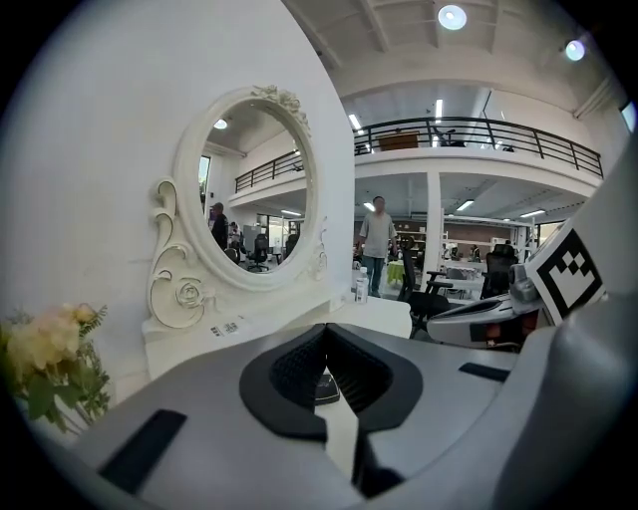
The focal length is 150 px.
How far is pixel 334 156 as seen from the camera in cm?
80.0

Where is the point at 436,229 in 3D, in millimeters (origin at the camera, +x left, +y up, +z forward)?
(-1984, 391, 2234)

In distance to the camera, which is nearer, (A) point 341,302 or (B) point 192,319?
(B) point 192,319

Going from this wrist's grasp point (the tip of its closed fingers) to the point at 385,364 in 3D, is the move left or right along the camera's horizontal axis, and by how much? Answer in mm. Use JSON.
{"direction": "right", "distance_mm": 20}

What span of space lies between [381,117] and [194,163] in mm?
5212

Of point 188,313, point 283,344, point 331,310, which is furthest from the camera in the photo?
point 331,310

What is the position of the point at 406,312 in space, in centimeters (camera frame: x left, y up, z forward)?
(-38.1, -27.2, 60.1)

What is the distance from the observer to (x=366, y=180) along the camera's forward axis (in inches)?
120.67

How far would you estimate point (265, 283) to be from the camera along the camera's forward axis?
429 mm

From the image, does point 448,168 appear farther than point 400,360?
Yes

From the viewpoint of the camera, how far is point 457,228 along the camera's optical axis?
3831 mm

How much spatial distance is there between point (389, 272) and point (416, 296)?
2.428 m

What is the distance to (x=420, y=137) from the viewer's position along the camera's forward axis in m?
2.320

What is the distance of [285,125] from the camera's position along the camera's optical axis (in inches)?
18.37

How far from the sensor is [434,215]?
2.231m

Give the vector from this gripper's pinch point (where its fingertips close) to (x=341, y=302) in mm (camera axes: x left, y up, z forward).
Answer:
(-80, -171, 538)

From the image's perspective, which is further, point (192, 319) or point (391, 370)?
point (192, 319)

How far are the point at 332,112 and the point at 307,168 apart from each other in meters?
0.591

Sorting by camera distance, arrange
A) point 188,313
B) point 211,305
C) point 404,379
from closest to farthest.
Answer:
point 404,379
point 188,313
point 211,305

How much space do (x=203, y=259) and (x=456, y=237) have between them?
5812mm

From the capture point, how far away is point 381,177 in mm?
2801

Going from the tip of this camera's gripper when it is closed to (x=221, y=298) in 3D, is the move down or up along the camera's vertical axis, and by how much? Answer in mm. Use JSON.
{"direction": "down", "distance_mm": 62}

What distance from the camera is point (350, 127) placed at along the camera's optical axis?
1.115 m

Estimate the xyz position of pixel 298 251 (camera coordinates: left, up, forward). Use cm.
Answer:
(9.1, 0.2, 59.1)

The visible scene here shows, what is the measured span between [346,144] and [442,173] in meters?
2.363

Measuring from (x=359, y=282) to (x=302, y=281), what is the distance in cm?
26.5

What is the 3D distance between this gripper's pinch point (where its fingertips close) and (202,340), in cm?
30.9
